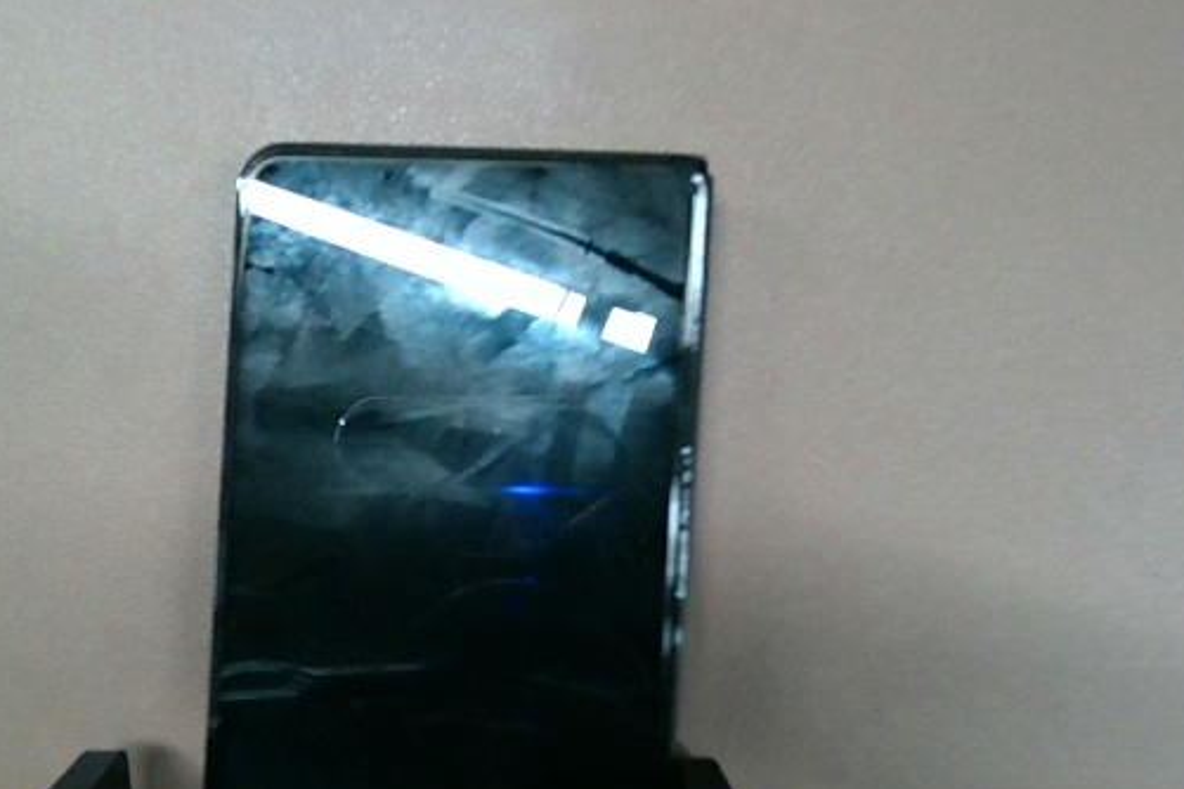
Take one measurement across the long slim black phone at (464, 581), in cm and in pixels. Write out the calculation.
Physical size ≈ 7.0 cm
Opposite edges: (222, 568), (682, 594)
Apparent size = √((682 − 222)² + (594 − 568)²) = 461 px
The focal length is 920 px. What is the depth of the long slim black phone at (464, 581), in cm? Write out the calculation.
Distance = focal length × physical size ÷ apparent size = 920 × 7.0 ÷ 461 = 14.0 cm
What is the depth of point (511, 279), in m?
0.14
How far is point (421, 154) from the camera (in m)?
0.14
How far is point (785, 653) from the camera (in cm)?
14.6
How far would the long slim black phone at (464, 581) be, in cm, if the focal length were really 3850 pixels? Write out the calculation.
Distance = focal length × physical size ÷ apparent size = 3850 × 7.0 ÷ 461 = 58.5 cm
